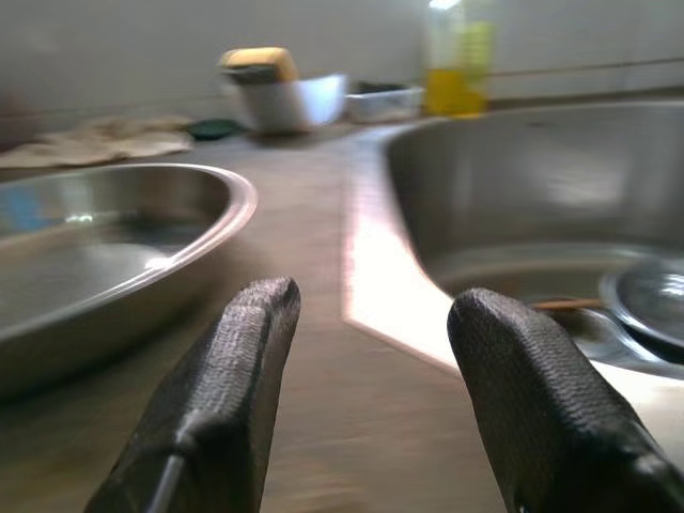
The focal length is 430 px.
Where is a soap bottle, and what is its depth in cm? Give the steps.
Location: (456, 37)
Edge pixels: (426, 57), (490, 58)
Size in the image = sqrt((490 - 426)^2 + (58 - 57)^2) = 64 px
Physical size ≈ 7.3 cm
Depth = focal length * physical size / size in the image = 430 * 7.3 / 64 = 49.0 cm
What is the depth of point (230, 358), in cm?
6.6
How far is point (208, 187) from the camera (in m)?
0.243
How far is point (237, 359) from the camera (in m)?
0.066
